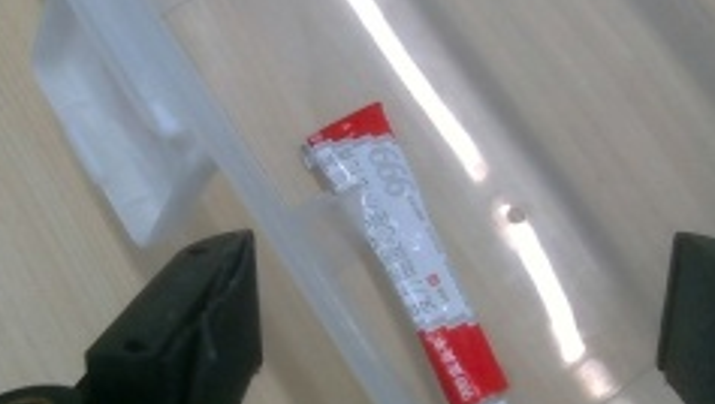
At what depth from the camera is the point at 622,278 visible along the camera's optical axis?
9.08 inches

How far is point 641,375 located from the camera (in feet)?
0.732

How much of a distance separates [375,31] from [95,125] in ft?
0.365

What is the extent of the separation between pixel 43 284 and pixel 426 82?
0.157 metres

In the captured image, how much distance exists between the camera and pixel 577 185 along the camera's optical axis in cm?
23.9

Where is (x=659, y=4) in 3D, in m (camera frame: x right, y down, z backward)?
(0.119, -0.078, -0.253)

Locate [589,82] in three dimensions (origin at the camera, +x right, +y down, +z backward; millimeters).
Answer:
(89, -46, -247)

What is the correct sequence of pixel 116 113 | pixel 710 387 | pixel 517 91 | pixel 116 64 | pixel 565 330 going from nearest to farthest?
1. pixel 710 387
2. pixel 116 64
3. pixel 116 113
4. pixel 565 330
5. pixel 517 91

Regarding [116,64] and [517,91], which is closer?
[116,64]

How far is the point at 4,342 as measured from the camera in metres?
0.235

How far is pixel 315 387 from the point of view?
8.91 inches

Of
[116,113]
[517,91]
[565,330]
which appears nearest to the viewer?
[116,113]

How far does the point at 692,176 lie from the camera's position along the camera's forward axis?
238mm

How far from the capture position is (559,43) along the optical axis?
0.824ft

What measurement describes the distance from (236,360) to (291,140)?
0.165 m

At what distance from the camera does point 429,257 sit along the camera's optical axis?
217 mm

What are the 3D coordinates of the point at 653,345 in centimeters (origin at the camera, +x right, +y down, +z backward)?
(10.6, 5.1, -22.5)

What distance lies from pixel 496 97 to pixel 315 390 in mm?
126

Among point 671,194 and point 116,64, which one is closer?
point 116,64

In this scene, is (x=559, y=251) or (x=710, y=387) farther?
(x=559, y=251)

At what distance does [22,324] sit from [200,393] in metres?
0.189

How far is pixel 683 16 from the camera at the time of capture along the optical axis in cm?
25.2

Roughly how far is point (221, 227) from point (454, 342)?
0.093 metres
